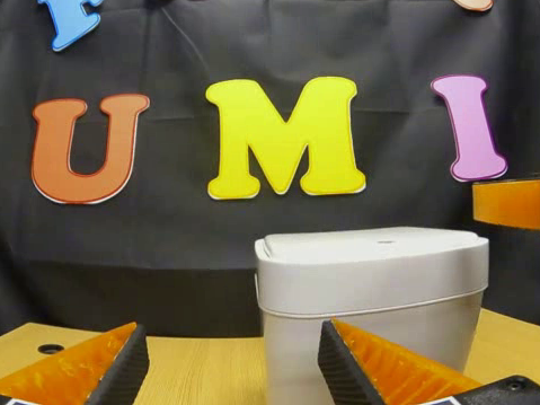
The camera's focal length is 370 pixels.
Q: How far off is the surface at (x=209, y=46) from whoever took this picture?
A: 0.77 metres
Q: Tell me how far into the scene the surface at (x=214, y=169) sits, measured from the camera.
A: 0.76 metres
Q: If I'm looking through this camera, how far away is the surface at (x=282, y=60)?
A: 0.78 metres
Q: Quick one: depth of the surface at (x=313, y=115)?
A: 0.78 metres
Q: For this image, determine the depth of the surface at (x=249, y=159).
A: 0.77 metres
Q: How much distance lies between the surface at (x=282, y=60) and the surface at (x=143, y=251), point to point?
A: 0.58 metres
